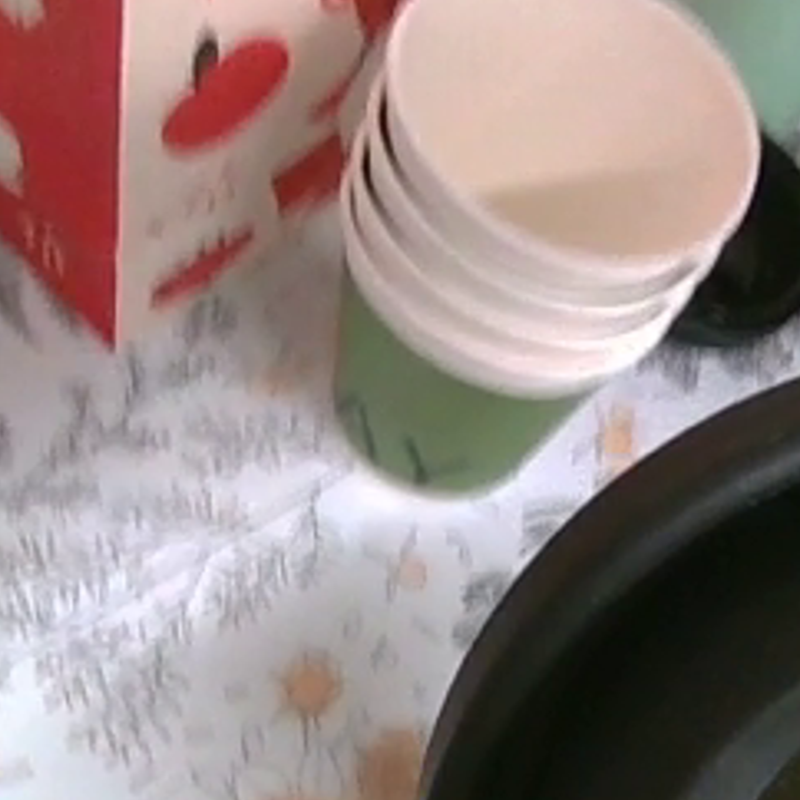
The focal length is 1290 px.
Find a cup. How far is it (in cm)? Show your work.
Position in the image: (566, 127)
Opposite edges: (388, 56), (747, 200)
Size in pixels = sqrt((747 - 388)^2 + (200 - 56)^2) = 387 px
Physical size ≈ 8.5 cm
Depth = focal length * physical size / size in pixels = 1290 * 8.5 / 387 = 28.3 cm
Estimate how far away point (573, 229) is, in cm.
28.1
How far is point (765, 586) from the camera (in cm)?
8.7
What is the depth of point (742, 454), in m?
0.088
